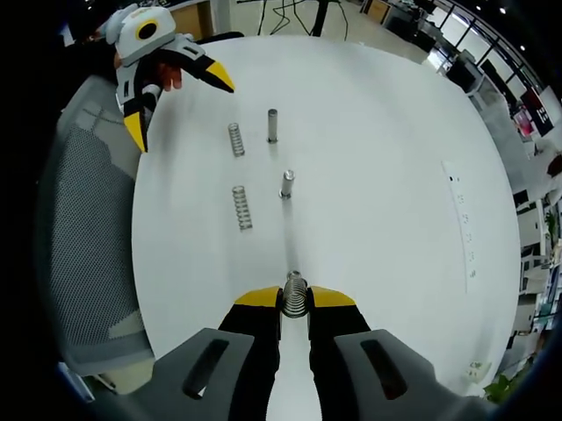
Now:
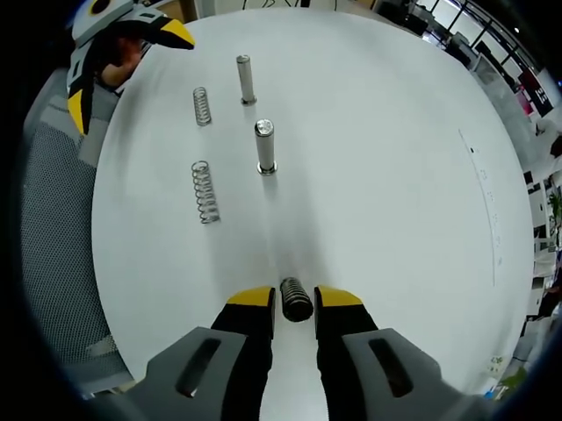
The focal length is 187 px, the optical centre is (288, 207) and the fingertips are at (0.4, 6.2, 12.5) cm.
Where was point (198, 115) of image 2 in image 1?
[234, 146]
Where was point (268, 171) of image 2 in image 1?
[286, 196]
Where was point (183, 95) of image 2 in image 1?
[217, 124]
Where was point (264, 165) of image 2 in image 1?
[284, 191]
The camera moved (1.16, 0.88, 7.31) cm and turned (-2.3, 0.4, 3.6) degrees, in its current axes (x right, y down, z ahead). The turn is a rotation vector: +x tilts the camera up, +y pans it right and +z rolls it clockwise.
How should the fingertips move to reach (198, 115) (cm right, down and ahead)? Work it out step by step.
Match in image 1: (234, 146)
Lens distortion: too large to triangulate
Estimated depth ≈ 16.5 cm
Right of the camera ≈ -9.6 cm
Down from the camera ≈ -9.9 cm
Offset = (right, down, depth) - fingertips = (-9.6, -9.9, 16.5) - (0.4, 6.2, 12.5) = (-10.0, -16.1, 4.0) cm
Would closing now pinch that exact spot? no
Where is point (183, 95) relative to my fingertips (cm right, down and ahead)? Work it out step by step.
Match in image 1: (217, 124)
Lens distortion: too large to triangulate
Estimated depth ≈ 17.2 cm
Right of the camera ≈ -13.0 cm
Down from the camera ≈ -13.9 cm
Offset = (right, down, depth) - fingertips = (-13.0, -13.9, 17.2) - (0.4, 6.2, 12.5) = (-13.4, -20.1, 4.7) cm
Would closing now pinch that exact spot? no
